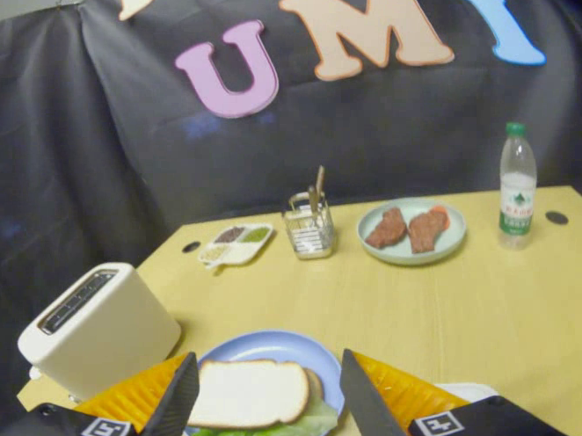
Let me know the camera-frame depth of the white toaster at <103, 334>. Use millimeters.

314 mm.

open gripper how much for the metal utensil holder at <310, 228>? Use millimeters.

83 mm

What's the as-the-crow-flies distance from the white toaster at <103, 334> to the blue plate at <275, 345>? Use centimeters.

23.0 cm

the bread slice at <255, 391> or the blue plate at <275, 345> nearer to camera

The bread slice, it seems.

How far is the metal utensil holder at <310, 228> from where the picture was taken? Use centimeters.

I'd say 51.0 cm.

